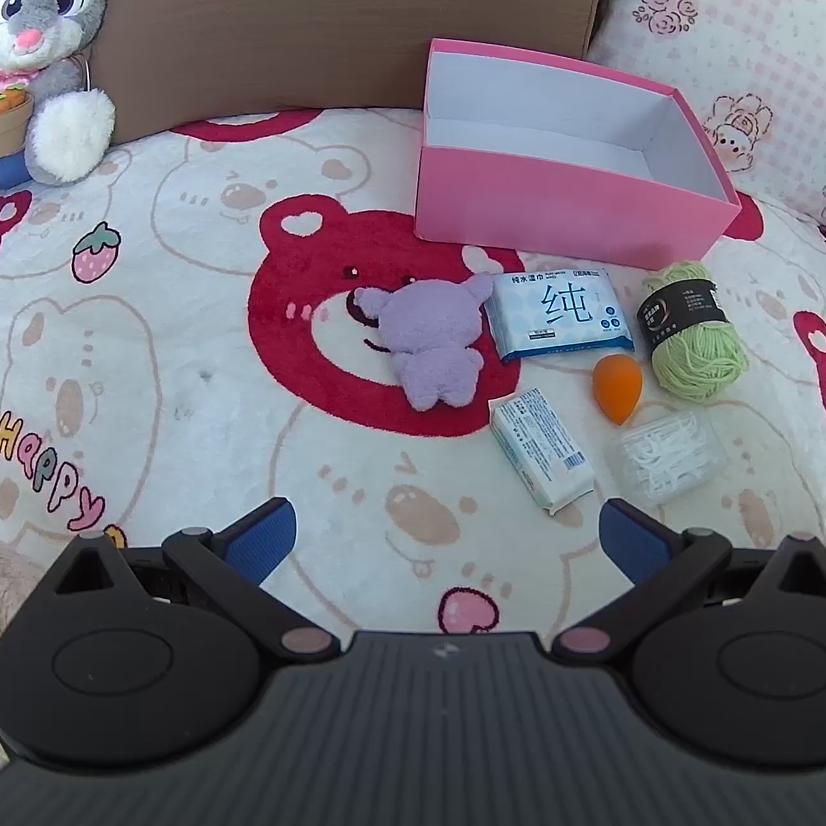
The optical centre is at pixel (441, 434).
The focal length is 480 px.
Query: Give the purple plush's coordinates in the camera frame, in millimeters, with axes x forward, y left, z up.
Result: (340, 9, 49)
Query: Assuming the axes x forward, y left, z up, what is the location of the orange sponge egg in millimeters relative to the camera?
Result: (344, -133, 12)
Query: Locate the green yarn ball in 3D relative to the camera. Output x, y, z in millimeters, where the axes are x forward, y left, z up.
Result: (326, -199, 24)
